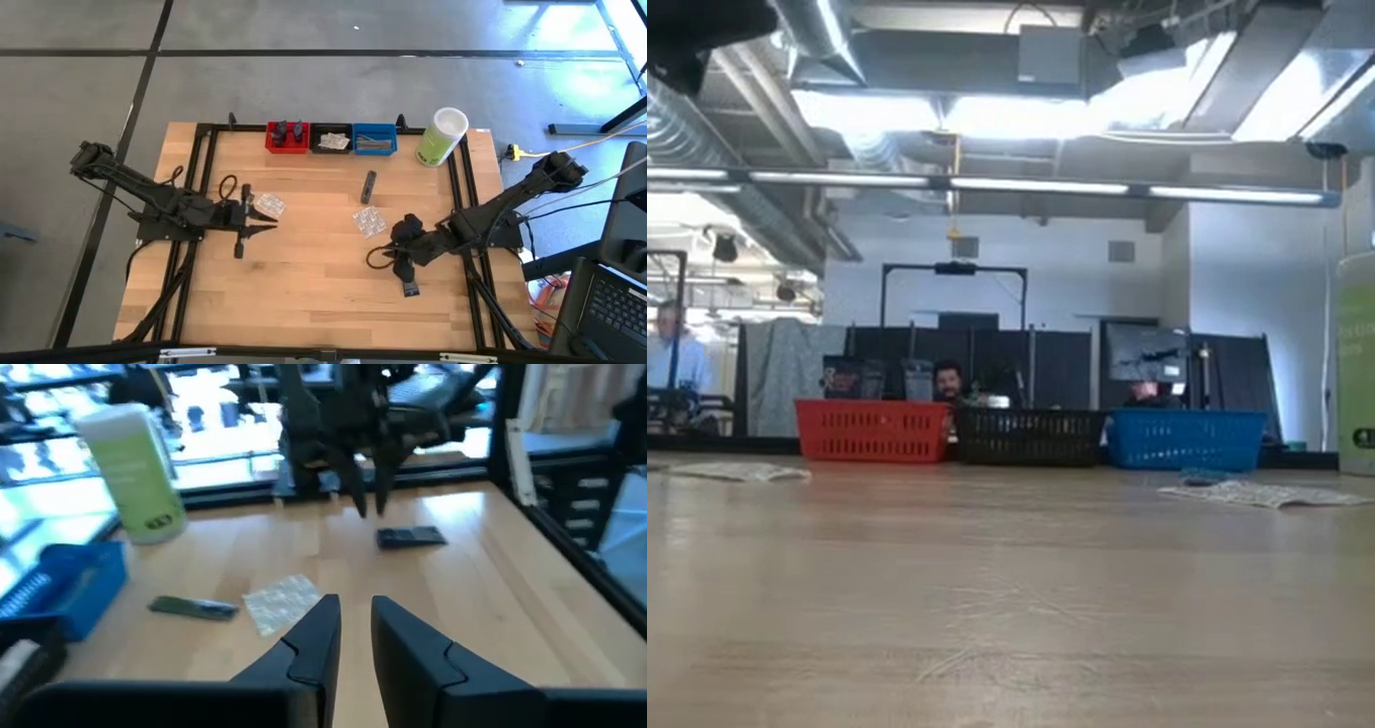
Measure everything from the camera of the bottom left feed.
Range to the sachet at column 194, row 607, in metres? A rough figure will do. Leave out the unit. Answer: 0.47
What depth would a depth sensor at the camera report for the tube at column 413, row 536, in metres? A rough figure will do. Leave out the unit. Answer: 0.54
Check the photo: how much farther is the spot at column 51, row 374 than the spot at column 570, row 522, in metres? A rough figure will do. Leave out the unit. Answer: 2.24
